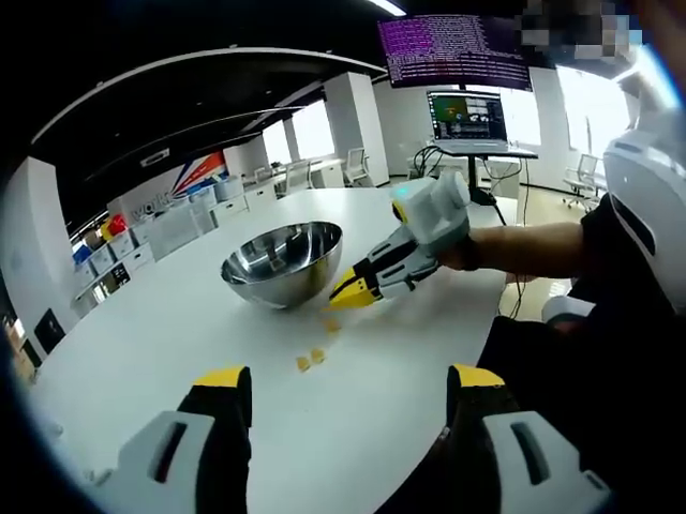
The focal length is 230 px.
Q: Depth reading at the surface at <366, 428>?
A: Around 6.5 in.
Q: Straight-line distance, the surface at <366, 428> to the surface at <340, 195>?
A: approx 38.6 in
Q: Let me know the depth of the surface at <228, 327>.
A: 12.9 in from the camera.
